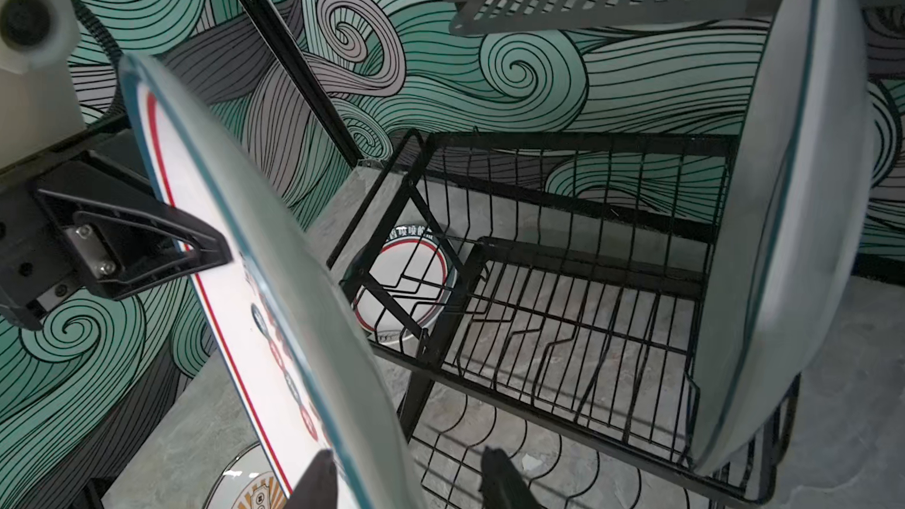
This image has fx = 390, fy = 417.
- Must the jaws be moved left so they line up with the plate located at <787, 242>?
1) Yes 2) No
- 2
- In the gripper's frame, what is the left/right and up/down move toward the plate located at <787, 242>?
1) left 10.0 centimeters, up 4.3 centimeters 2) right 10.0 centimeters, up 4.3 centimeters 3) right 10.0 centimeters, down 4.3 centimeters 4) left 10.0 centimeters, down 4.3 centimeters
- 2
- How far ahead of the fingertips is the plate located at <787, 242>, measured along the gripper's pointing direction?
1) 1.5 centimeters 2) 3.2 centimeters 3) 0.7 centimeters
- 2
